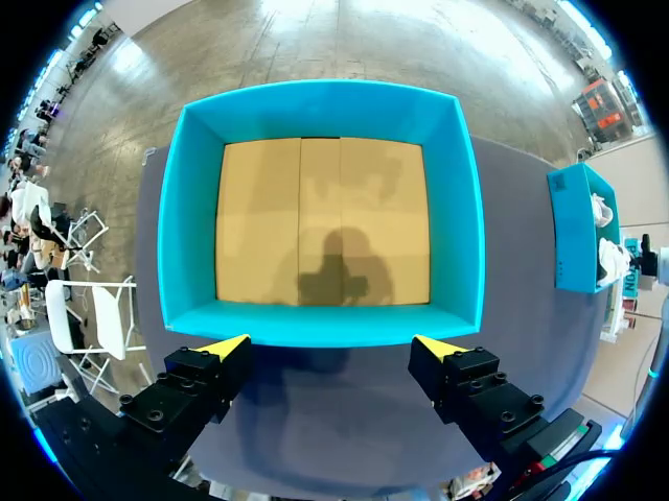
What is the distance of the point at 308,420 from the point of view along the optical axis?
0.342 meters

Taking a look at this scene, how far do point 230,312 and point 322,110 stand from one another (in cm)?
31.3

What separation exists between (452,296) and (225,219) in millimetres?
369

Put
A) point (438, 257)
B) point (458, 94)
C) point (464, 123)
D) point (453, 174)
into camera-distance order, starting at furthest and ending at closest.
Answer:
point (458, 94)
point (438, 257)
point (453, 174)
point (464, 123)

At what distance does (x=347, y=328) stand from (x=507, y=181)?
446mm

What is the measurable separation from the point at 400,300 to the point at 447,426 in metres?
0.362

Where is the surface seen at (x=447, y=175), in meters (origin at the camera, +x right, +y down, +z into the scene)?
(0.160, -0.111, 0.264)

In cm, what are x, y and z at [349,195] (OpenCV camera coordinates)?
(2.6, -9.4, 33.9)

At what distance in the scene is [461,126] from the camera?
20.4cm

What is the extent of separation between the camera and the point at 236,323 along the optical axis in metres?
0.238

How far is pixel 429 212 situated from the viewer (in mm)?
339

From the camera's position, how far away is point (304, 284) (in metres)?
0.338

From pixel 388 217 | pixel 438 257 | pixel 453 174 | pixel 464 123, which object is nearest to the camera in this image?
pixel 464 123

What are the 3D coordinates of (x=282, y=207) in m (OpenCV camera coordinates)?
(-0.079, -0.077, 0.338)

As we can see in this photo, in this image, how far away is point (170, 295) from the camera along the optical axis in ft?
0.705

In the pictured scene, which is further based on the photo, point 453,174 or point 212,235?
point 212,235

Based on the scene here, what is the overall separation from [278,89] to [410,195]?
0.258 m

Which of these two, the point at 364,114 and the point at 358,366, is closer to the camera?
the point at 364,114

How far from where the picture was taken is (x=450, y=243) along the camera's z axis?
0.273 metres

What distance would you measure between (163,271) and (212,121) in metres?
0.235

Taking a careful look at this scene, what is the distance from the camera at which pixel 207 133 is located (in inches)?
10.80

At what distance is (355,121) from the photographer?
293 mm

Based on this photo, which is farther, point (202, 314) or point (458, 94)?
point (458, 94)
